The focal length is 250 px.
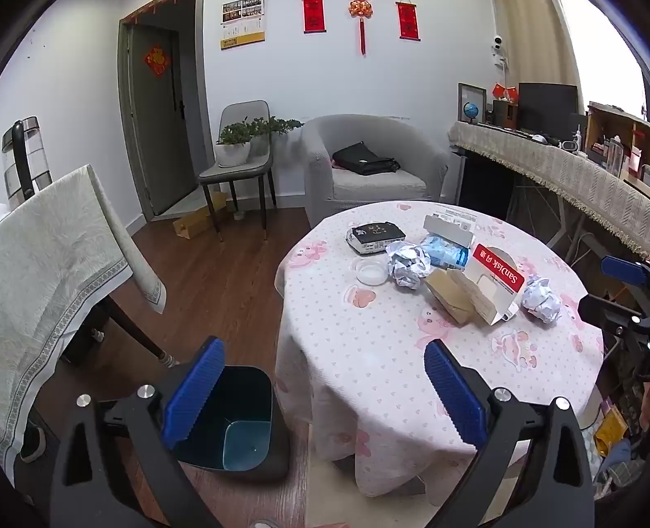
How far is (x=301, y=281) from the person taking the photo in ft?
0.985

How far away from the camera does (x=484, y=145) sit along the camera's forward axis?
3.702 ft

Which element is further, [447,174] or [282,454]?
[447,174]

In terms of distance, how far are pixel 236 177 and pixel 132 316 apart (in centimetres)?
90.1

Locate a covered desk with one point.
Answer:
(571,177)

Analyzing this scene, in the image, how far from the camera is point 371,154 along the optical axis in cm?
137.5

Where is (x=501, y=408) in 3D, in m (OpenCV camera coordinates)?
(0.056, 0.045, 0.055)

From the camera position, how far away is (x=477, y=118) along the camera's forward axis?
4.383 ft

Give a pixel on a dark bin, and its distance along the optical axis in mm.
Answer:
(239, 424), 585 mm

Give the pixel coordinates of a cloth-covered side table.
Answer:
[50,268]

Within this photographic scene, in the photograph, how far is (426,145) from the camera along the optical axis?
1.109 m

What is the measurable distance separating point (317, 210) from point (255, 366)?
29.09 inches

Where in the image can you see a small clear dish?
(372, 272)

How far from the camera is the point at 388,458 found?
0.160 m

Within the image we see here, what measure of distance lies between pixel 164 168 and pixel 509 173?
2.965 meters

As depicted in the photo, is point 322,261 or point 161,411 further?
point 322,261

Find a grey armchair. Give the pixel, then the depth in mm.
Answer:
(379, 185), 1120 mm

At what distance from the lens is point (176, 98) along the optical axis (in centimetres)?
189.7

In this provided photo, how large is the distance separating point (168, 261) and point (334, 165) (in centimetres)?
115.6

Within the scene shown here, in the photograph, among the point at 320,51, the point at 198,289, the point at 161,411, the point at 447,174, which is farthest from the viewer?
the point at 447,174

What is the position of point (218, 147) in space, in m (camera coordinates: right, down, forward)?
(-0.609, -0.672, 1.246)

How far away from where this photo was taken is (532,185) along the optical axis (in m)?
1.179

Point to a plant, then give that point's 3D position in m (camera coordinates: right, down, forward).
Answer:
(239, 157), at (-0.496, -0.620, 1.310)
